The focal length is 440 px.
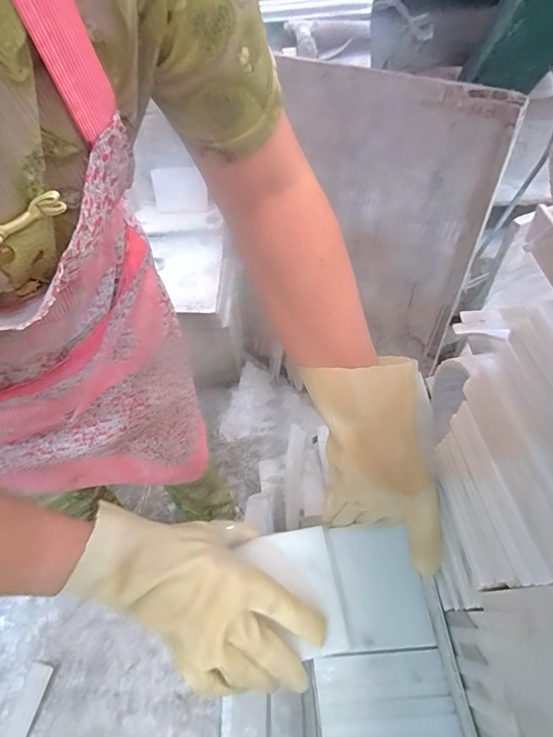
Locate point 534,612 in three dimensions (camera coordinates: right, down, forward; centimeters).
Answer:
(12.5, 11.8, 21.2)

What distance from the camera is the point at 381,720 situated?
12.78 inches

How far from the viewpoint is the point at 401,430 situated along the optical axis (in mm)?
317

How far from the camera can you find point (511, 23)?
1.708 ft

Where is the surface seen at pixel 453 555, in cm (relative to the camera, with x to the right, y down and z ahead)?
(13.0, 13.7, 32.1)

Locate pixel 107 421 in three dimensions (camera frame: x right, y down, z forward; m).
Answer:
(-0.204, 0.064, 0.527)

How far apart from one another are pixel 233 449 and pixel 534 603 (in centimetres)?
91.9

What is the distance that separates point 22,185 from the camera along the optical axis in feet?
0.641

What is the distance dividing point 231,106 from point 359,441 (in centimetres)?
23.2

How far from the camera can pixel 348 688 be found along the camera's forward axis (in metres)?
0.334

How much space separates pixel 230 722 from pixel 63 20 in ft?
2.015

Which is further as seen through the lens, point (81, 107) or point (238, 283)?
point (238, 283)

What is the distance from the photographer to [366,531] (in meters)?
0.410

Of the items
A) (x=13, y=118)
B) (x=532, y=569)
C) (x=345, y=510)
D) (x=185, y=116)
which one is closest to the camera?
(x=13, y=118)

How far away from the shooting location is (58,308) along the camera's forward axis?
0.355 m

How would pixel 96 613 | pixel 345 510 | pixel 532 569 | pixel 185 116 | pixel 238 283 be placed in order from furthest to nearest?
pixel 238 283
pixel 96 613
pixel 345 510
pixel 185 116
pixel 532 569

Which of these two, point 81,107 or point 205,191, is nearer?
point 81,107

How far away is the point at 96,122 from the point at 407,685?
42.4 centimetres

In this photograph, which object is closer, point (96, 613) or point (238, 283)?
point (96, 613)

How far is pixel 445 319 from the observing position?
0.774m

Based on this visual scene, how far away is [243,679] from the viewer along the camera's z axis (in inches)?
12.37

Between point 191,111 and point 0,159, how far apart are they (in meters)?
0.103

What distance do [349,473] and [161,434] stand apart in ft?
1.024
